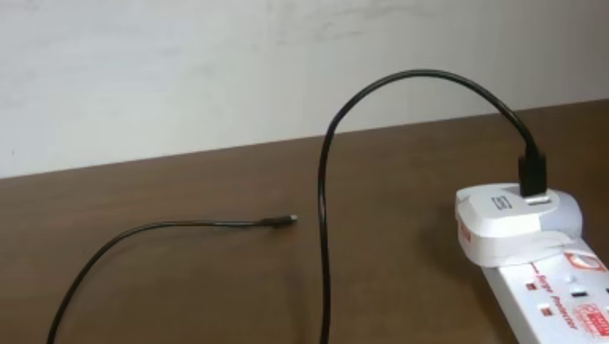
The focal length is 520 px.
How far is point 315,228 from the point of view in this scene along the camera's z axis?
0.45 m

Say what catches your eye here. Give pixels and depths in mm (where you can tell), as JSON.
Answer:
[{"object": "pale wall", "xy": [140, 27], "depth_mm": 561}, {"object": "cable", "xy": [326, 285]}, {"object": "socket", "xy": [577, 314], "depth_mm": 300}]

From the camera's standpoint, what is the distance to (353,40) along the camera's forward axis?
584 millimetres

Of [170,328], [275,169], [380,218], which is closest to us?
[170,328]

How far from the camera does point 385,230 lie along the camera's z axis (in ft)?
1.45

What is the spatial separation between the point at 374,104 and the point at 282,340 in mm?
354

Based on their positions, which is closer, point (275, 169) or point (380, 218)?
point (380, 218)

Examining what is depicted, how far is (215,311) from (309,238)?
0.11 metres

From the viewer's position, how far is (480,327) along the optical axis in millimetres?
334

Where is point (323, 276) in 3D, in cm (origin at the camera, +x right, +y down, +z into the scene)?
(1.4, 7.9, 39.1)

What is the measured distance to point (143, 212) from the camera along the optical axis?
50.9cm

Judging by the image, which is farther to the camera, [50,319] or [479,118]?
[479,118]

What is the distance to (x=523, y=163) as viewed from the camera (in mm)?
344

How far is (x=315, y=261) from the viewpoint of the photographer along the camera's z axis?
410 mm

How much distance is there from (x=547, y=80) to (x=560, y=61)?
23mm

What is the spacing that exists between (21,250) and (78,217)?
0.07 m

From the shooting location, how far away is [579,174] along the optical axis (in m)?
0.49

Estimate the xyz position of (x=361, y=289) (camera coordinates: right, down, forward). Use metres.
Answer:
(0.041, 0.085, 0.377)
